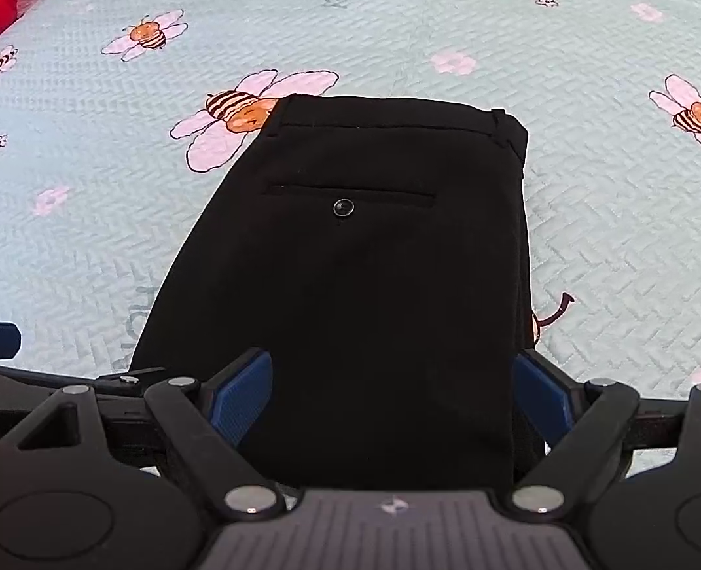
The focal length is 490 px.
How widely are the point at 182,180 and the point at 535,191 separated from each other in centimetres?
34.1

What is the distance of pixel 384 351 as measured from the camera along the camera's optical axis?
295 mm

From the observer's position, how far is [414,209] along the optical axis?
0.340m

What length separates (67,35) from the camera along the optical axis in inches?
27.33

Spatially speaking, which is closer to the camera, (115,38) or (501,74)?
(501,74)

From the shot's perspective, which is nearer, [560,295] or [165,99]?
[560,295]

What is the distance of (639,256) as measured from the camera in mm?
353

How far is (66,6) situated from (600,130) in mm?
1029

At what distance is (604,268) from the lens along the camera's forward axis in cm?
35.3

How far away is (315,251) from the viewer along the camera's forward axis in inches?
13.03

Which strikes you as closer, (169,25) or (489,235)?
(489,235)

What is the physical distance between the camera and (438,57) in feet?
1.703

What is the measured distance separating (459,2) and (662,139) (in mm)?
339

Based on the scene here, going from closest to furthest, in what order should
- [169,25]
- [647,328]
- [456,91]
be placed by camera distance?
[647,328] < [456,91] < [169,25]

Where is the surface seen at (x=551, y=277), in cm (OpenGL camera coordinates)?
(15.6, 0.4, -35.7)

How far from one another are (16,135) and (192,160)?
0.346 m

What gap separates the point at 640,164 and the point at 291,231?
0.335m

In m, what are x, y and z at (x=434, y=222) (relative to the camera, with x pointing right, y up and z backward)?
(0.058, 0.044, -0.333)

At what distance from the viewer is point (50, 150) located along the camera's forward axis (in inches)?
20.66

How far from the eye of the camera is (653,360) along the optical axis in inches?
12.18

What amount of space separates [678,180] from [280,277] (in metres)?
0.379

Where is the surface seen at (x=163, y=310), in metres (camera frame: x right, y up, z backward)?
(-0.111, -0.016, -0.275)

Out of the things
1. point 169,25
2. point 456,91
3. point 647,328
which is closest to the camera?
point 647,328
